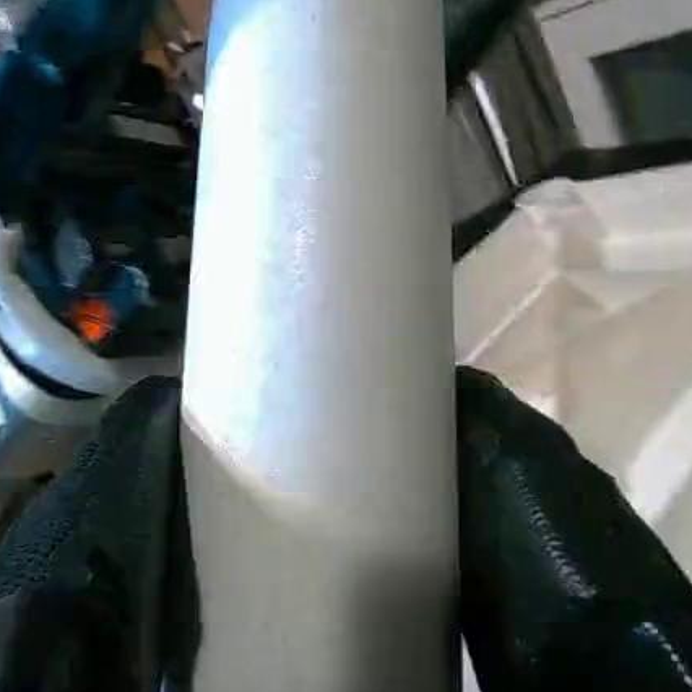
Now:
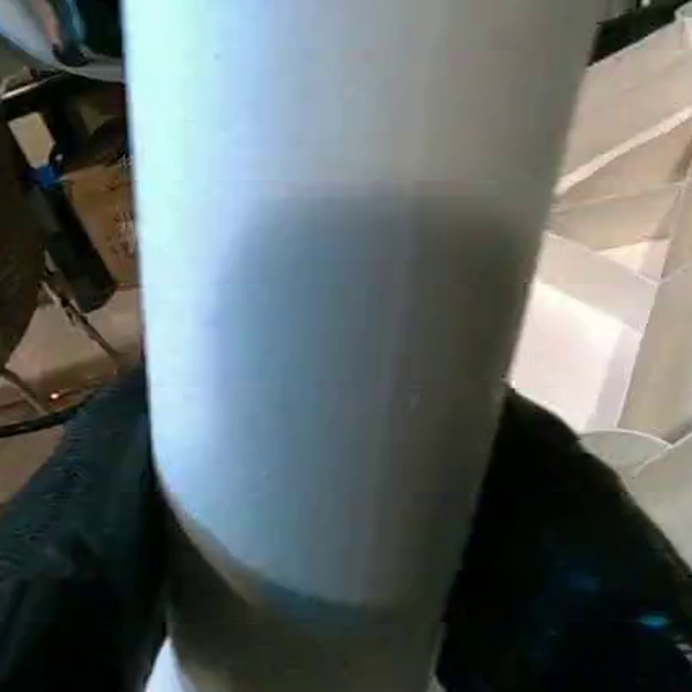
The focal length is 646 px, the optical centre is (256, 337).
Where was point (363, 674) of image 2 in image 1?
out of view
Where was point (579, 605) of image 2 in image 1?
on the gripper
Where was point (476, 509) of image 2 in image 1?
on the gripper
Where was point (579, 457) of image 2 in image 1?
on the gripper
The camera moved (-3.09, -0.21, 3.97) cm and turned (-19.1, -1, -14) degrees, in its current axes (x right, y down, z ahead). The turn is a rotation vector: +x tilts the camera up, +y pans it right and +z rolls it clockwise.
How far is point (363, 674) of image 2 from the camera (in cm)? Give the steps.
Same point in image 1: out of view, so can't triangulate
Estimated depth ≈ 7.9 cm
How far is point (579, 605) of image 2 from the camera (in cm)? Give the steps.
Same point in image 1: it moves with the camera, so can't triangulate
Estimated depth ≈ 6.3 cm
